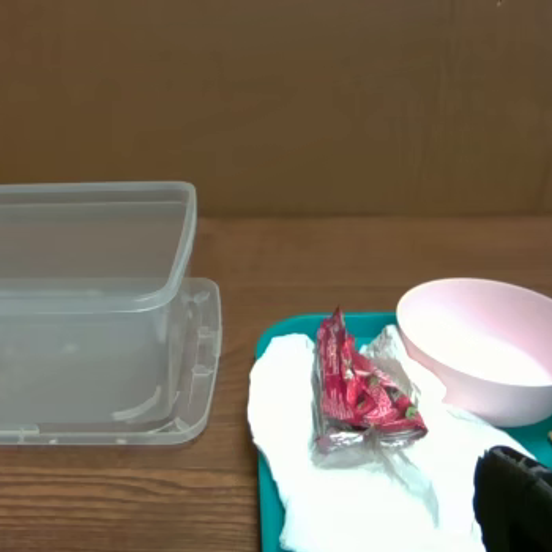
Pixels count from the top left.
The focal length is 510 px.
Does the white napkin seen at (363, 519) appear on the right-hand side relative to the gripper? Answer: yes
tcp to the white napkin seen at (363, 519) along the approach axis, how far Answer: 10 centimeters
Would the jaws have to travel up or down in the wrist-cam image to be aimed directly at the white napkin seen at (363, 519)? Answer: down
